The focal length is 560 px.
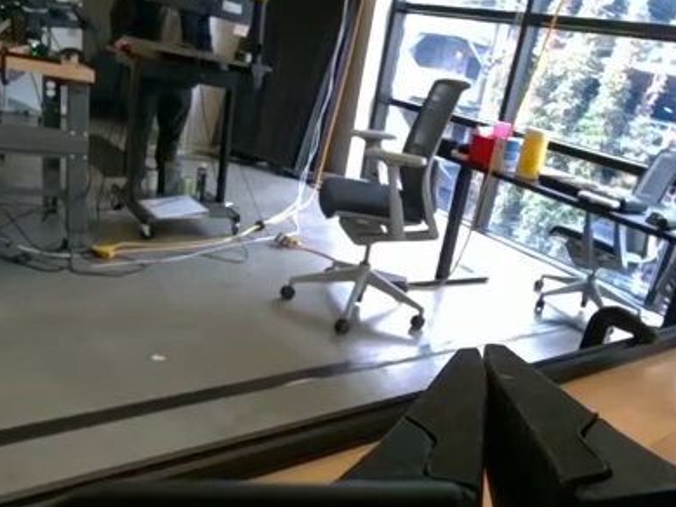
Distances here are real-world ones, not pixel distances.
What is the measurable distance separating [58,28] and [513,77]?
270.5 centimetres

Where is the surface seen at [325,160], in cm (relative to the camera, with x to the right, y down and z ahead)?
(-8.0, -76.3, 474.5)

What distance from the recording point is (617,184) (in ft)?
10.547

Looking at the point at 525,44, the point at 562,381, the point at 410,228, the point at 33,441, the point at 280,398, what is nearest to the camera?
the point at 562,381

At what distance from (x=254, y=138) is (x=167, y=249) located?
1.853m

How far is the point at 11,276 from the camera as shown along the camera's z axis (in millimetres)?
2377

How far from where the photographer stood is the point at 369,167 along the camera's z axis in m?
2.683

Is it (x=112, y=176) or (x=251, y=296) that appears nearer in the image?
(x=251, y=296)

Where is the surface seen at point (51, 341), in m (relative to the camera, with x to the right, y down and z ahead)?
(-0.920, 0.289, 1.975)

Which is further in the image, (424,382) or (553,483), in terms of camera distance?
(424,382)

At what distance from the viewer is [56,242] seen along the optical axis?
2.741 metres

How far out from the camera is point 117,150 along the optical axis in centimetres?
344.8

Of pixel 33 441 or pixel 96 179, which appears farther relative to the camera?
pixel 96 179

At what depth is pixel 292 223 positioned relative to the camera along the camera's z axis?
3664 millimetres

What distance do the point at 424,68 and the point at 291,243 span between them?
211.3 centimetres

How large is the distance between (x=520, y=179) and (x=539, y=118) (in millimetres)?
1695

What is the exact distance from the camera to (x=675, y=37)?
2994mm

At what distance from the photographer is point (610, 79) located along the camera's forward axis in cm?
330.7

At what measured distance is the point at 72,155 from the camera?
8.312ft

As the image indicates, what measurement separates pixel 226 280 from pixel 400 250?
1163mm

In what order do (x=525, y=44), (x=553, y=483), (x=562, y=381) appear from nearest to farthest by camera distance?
(x=553, y=483) < (x=562, y=381) < (x=525, y=44)

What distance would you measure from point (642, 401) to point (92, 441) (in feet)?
4.672

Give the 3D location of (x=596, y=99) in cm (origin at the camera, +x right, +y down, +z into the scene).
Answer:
(163.3, -97.8, 338.2)
